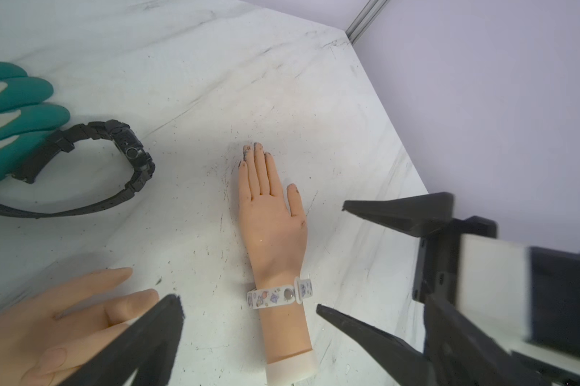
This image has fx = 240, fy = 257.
**Question:** How far from the camera would you say the teal glove is in centimetres?
**Answer:** 20.6

**Question:** How far from the camera would you say the black watch is in centimetres?
**Answer:** 22.2

**Question:** how far sideways is the teal glove from the tool tip
(in centimetres)
**Answer:** left by 24.3

